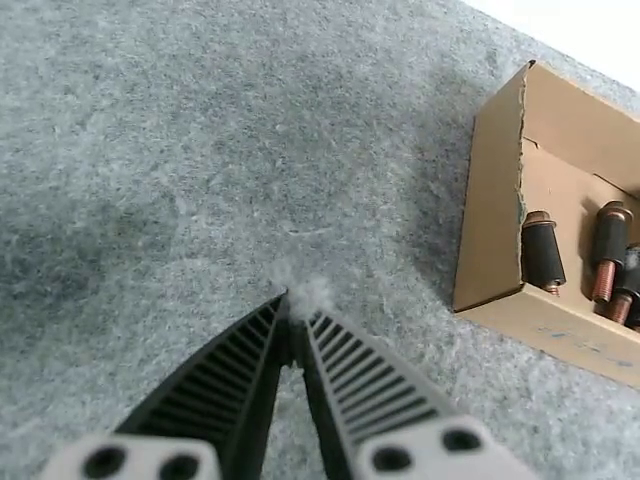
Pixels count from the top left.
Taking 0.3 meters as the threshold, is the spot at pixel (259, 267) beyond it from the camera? no
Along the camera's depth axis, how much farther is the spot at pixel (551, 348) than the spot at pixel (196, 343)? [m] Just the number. 0.053
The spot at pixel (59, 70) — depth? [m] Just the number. 0.217
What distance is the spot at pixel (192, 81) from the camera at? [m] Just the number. 0.241
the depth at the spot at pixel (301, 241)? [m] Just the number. 0.226
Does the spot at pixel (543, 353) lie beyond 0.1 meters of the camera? yes
